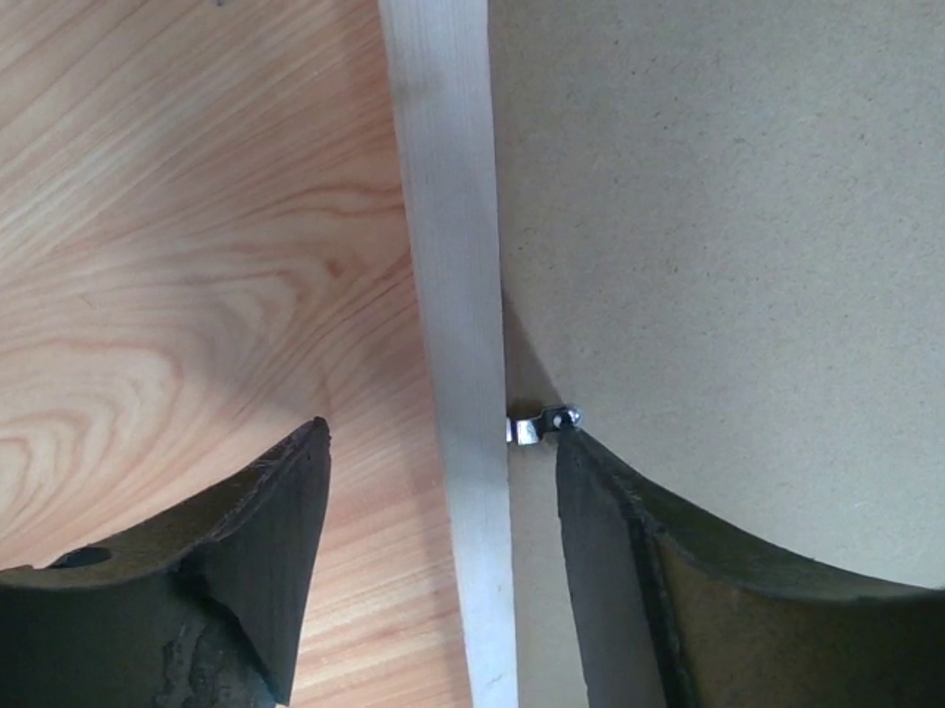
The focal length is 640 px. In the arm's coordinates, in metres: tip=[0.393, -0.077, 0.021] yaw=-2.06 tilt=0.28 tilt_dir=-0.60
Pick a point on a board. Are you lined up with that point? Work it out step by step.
Board: pixel (111, 273)
Spot straight below the gripper: (441, 434)
Error right in the picture ≈ -0.068 m
Error up in the picture ≈ 0.040 m
Picture right, in the arm's axes = (cos(yaw), sin(yaw)) = (cos(-2.06), sin(-2.06)) = (-0.470, -0.883)
Picture up, in the arm's axes = (-sin(yaw), cos(yaw)) = (0.883, -0.470)
Move = error right × picture right + error up × picture up = -0.068 × (-0.470, -0.883) + 0.040 × (0.883, -0.470) = (0.067, 0.041) m
New position = tip + move = (0.393, -0.077) + (0.067, 0.041) = (0.460, -0.036) m
Length of the move = √(0.067² + 0.041²) = 0.079 m
Lined up (within 0.02 m)? 0.079 ≥ 0.02, so no
